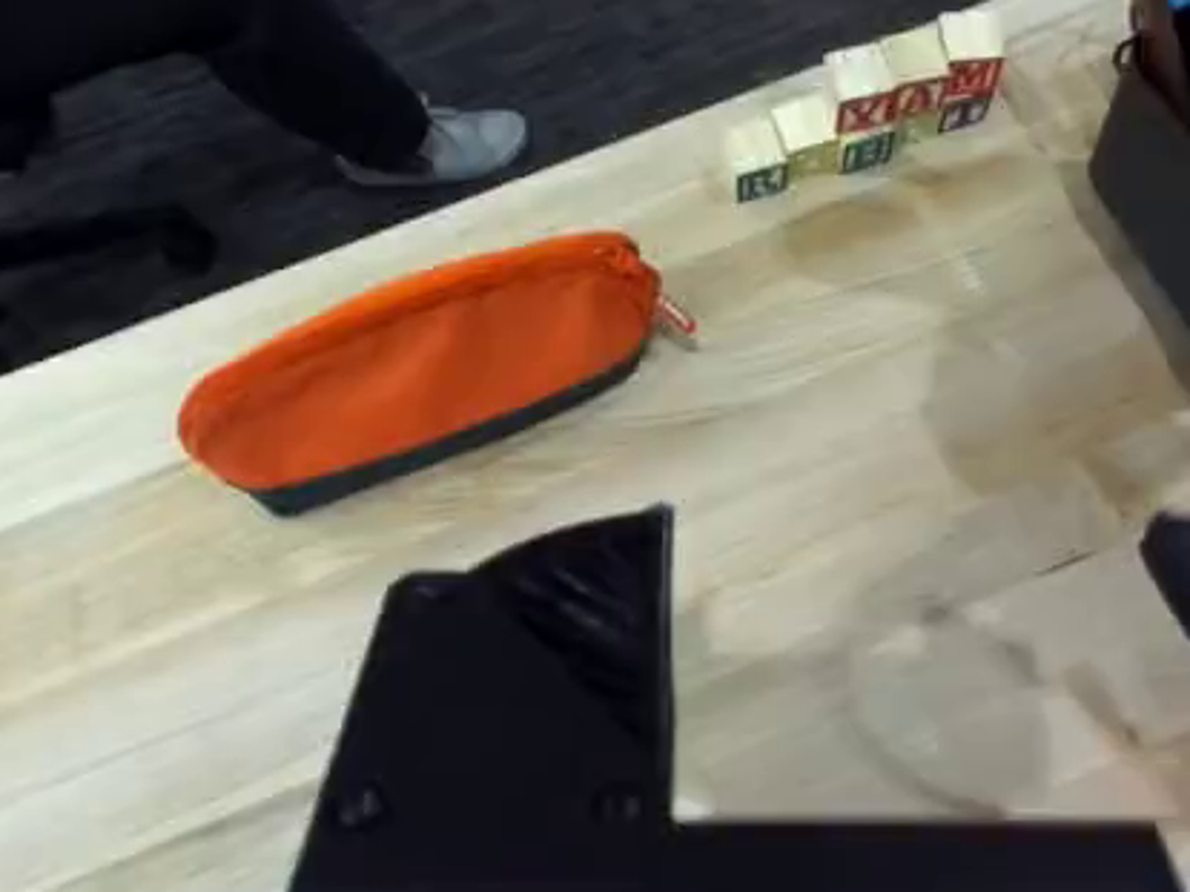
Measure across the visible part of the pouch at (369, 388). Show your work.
Real size: about 23.2 cm
Edge pixels: (190, 455), (658, 280)
Size in the image = sqrt((658 - 190)^2 + (455 - 280)^2) = 500 px
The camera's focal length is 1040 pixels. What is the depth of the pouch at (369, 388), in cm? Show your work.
Distance = focal length * real size / size in the image = 1040 * 23.2 / 500 = 48.3 cm
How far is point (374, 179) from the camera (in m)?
1.558
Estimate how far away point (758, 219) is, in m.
0.581
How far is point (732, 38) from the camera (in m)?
1.662
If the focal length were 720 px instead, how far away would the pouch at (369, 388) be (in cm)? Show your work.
Distance = focal length * real size / size in the image = 720 * 23.2 / 500 = 33.4 cm
